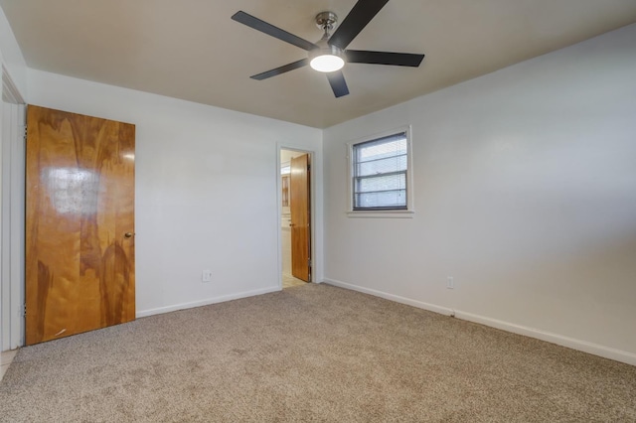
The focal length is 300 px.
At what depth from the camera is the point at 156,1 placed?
1.94m

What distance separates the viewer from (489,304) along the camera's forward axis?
2.98 metres

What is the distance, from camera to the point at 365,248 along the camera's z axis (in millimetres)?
4230

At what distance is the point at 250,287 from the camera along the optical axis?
4.14 m

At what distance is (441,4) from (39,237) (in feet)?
12.1

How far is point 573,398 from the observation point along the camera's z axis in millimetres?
1820

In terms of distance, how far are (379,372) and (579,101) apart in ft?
8.77

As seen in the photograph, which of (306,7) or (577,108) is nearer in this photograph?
(306,7)

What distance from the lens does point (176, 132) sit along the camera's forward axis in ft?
11.7

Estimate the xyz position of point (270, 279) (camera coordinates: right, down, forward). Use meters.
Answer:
(-0.68, 0.98, 4.32)

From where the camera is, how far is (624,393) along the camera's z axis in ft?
6.12

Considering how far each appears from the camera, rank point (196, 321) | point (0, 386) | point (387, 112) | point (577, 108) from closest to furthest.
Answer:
point (0, 386) → point (577, 108) → point (196, 321) → point (387, 112)

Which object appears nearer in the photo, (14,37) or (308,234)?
(14,37)

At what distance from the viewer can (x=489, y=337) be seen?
270 cm

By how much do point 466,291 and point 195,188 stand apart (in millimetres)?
3303

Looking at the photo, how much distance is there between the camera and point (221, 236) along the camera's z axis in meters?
3.90

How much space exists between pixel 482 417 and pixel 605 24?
284 cm

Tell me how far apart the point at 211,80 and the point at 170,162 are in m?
1.08

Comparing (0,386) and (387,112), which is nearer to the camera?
(0,386)

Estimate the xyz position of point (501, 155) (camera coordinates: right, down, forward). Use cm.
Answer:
(176, -54, 289)

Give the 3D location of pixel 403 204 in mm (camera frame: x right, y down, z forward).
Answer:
(1076, -93, 3775)

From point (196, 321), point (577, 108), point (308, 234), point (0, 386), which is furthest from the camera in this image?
point (308, 234)

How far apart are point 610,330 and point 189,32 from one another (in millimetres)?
3919
